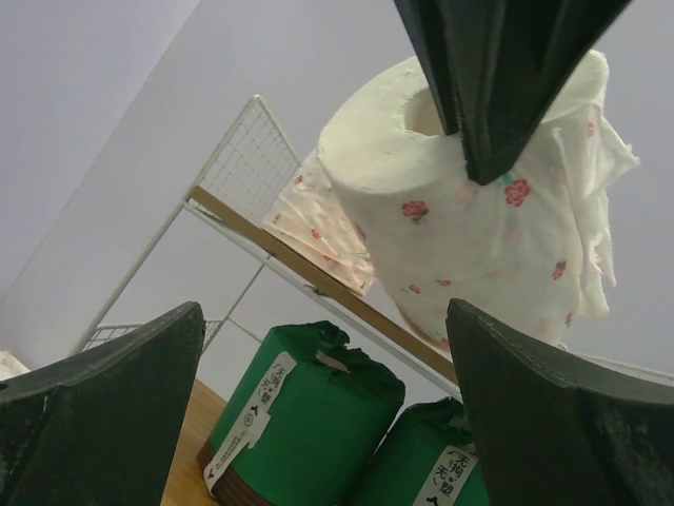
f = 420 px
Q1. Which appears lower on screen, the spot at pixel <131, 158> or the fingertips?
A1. The fingertips are lower in the picture.

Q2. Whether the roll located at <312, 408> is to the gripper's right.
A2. Nope

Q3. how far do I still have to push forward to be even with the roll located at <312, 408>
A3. Around 0.6 in forward.

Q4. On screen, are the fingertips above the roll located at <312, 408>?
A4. Yep.

